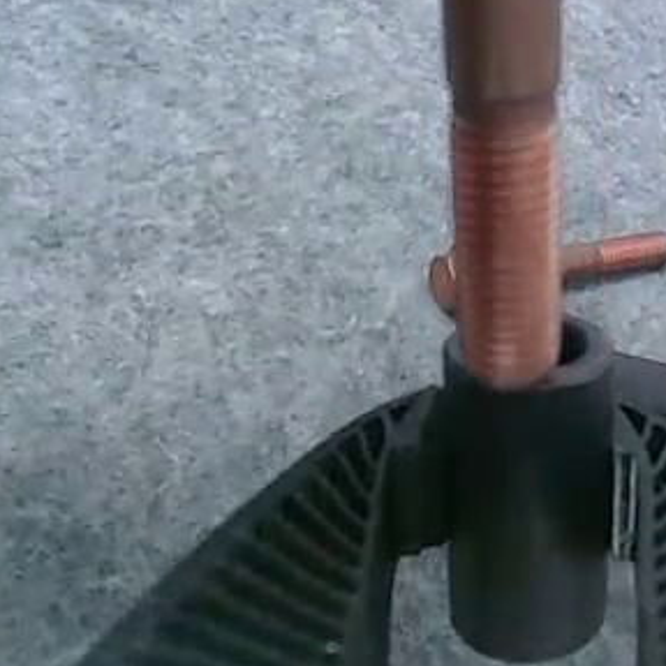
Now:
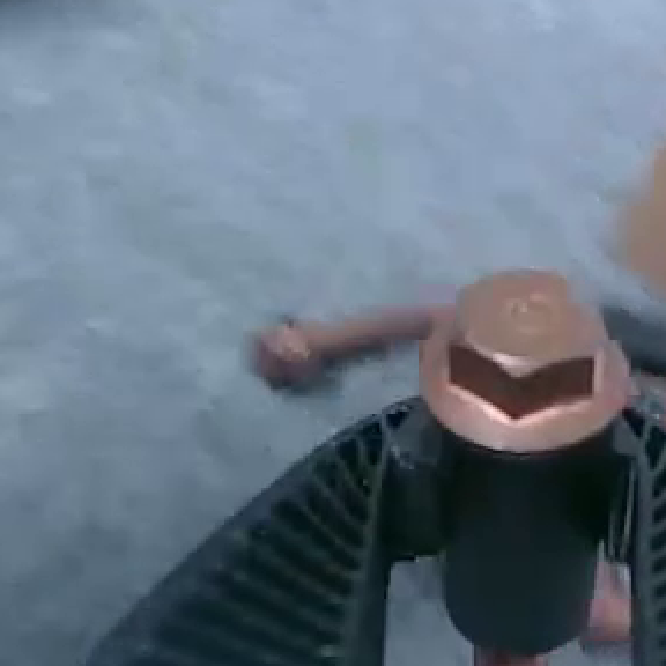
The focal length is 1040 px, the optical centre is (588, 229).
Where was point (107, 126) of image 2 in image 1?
[299, 29]
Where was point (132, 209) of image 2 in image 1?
[320, 116]
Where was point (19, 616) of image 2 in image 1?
[196, 515]
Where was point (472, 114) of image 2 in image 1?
[656, 49]
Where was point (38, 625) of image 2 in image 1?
[213, 526]
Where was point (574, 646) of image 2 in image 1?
out of view
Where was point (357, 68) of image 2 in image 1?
out of view
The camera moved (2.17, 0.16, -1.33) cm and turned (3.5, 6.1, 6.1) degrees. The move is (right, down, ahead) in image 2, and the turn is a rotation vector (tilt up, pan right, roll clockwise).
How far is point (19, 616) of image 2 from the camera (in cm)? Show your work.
Same point in image 1: (196, 515)
Lens distortion: small
With the camera's turn undone = (196, 515) rotated by (-3.5, -6.1, -6.1) degrees = (93, 649)
Shift in x = 93 - 19 = 74 px
Pixels from centre = 93 - 588 = -495 px
Depth = (focal length · move right - pixels from centre · move ahead) / shift = (1040 · 2.17 - (-495) · (-1.33)) / 74 = (2256.8 - 658.35) / 74 = 1598.45 / 74 = 21.6 cm
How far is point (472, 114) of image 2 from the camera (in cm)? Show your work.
Same point in image 1: (656, 49)
Lens distortion: small
With the camera's turn undone = (656, 49) rotated by (-3.5, -6.1, -6.1) degrees = (529, 114)
Shift in x = 529 - 472 = 57 px
Pixels from centre = 529 - 588 = -59 px
Depth = (focal length · move right - pixels from centre · move ahead) / shift = (1040 · 2.17 - (-59) · (-1.33)) / 57 = (2256.8 - 78.47) / 57 = 2178.33 / 57 = 38.2 cm
